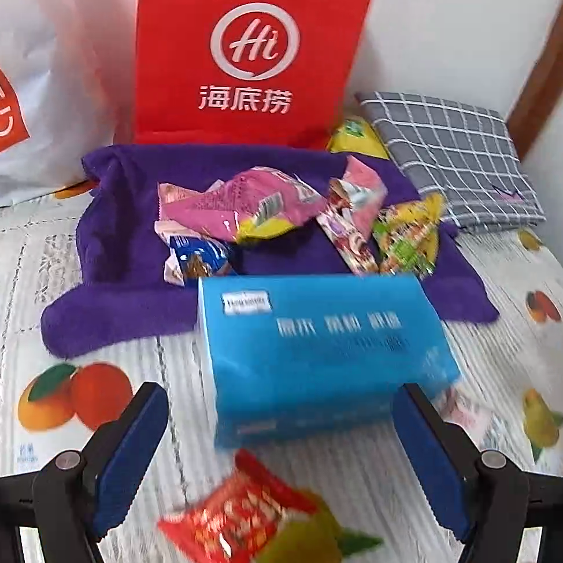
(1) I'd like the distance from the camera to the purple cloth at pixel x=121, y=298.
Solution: 0.209 m
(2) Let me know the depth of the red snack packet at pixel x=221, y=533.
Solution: 0.148 m
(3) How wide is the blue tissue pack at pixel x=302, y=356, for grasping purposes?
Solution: 0.096 m
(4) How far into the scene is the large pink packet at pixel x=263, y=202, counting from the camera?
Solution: 0.242 m
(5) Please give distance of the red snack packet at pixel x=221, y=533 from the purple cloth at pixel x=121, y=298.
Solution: 0.150 m
